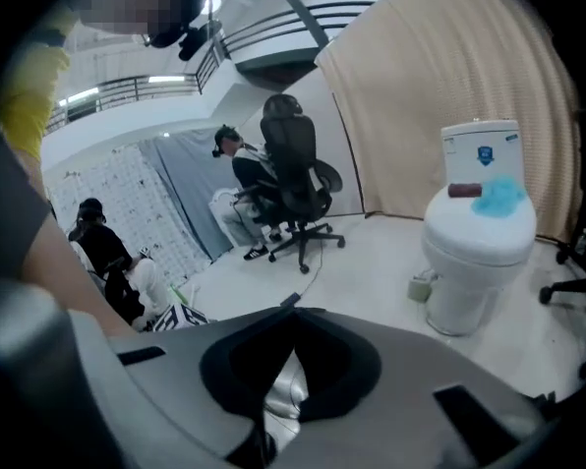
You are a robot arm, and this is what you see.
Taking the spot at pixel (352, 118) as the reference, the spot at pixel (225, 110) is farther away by 1.1 m.
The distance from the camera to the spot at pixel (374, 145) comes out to 1.0 m.
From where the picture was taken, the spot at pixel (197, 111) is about 2.1 m away.
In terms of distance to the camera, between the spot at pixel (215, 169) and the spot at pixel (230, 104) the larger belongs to the spot at pixel (230, 104).
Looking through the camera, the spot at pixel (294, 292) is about 0.8 m away.
